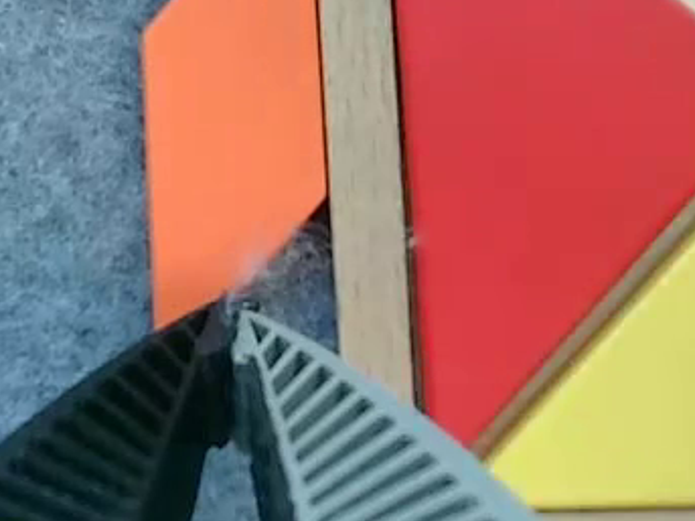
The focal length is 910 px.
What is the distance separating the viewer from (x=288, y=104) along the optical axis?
4.81 inches

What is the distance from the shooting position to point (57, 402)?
0.100 meters

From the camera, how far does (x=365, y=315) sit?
12.3cm

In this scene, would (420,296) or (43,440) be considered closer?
(43,440)

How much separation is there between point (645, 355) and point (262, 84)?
0.199ft

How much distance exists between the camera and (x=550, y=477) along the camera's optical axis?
122mm

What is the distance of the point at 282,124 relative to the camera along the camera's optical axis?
12.2 cm

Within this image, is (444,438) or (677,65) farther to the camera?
(677,65)

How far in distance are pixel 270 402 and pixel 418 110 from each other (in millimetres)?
45

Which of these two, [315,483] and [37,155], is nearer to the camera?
[315,483]

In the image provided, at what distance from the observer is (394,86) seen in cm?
12.2

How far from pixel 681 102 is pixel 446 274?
3.7cm

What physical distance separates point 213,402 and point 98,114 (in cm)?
4.7

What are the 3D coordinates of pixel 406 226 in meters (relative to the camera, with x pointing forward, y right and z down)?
(0.123, 0.008, -0.005)

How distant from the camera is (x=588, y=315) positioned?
123 mm

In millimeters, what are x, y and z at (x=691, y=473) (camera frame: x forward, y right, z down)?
(122, 43, 26)

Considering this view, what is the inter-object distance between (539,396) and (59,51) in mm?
83

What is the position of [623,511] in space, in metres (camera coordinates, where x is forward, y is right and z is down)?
(0.123, 0.035, 0.032)

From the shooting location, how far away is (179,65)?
12.2 cm

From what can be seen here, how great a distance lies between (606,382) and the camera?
0.400ft
